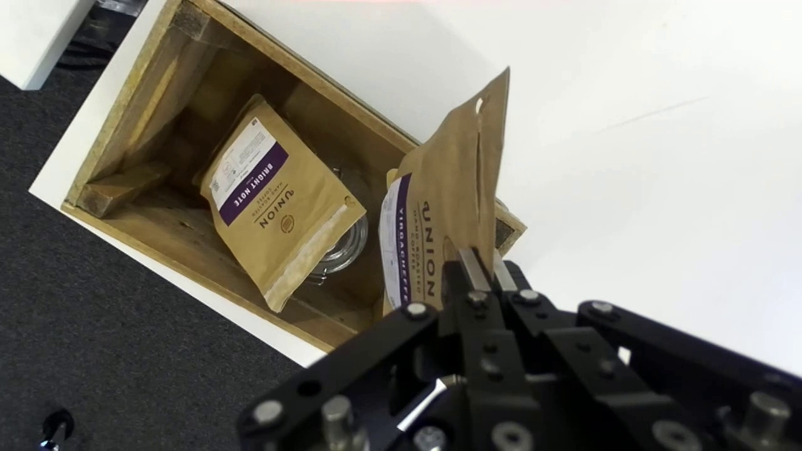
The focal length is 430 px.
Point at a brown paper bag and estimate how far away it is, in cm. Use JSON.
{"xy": [285, 207], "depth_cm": 40.8}
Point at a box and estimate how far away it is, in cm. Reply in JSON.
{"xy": [210, 61], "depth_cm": 46.6}
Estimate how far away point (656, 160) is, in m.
0.546
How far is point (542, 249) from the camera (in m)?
0.573
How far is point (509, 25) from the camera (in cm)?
48.6
